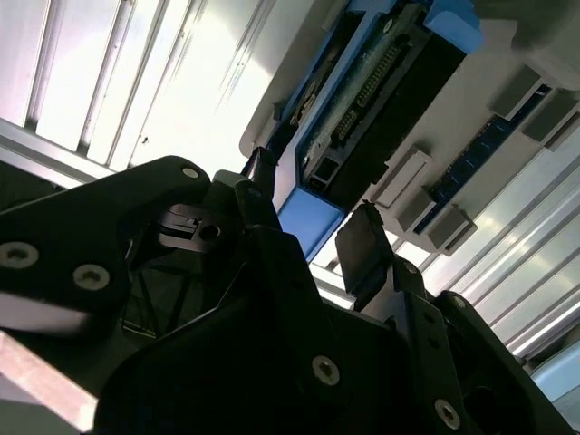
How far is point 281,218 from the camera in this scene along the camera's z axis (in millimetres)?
135

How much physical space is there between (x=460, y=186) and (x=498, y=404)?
0.21 meters

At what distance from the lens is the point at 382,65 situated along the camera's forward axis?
0.374 feet

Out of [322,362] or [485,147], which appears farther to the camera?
[485,147]

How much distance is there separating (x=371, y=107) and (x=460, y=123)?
0.19 metres

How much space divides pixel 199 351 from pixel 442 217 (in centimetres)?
28.8

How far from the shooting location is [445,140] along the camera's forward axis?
0.906ft

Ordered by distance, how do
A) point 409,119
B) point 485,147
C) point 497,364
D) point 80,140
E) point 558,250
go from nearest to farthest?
1. point 497,364
2. point 409,119
3. point 485,147
4. point 80,140
5. point 558,250

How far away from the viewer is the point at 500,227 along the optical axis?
0.33 meters

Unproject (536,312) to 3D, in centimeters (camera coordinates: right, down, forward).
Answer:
(26.6, 10.3, 38.1)

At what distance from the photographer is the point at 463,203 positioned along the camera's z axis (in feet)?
1.00

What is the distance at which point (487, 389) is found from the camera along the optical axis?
93 mm

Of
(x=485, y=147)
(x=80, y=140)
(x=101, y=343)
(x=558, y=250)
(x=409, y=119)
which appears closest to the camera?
(x=101, y=343)

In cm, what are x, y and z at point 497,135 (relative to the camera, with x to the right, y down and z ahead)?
(15.0, -5.8, 25.6)

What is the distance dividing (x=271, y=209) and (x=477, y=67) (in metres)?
0.22

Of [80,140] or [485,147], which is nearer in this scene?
[485,147]

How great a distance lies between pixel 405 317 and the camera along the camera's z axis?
0.297 feet

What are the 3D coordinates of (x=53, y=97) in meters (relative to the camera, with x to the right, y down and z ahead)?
(-0.174, -0.088, 0.263)

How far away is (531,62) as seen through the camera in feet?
0.42

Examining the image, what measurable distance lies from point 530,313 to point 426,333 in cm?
38.0

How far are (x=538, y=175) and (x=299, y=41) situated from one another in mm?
229

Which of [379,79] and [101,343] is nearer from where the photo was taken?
[101,343]

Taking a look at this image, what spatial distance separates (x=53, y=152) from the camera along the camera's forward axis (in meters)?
0.28
